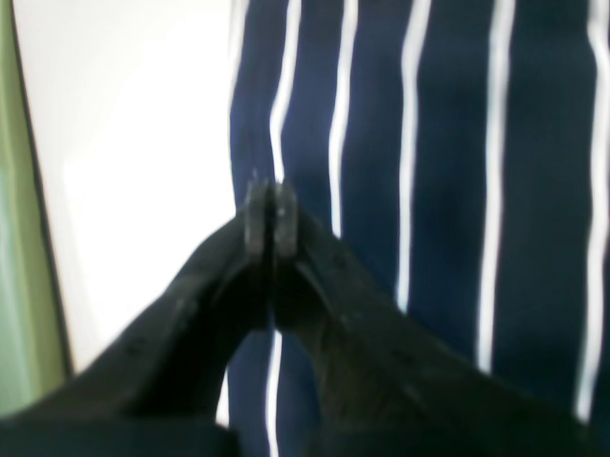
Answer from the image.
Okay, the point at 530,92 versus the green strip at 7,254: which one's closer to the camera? It looks like the point at 530,92 is nearer.
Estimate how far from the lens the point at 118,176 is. About 20cm from the camera.
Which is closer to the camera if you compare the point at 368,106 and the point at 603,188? The closer one is the point at 603,188.
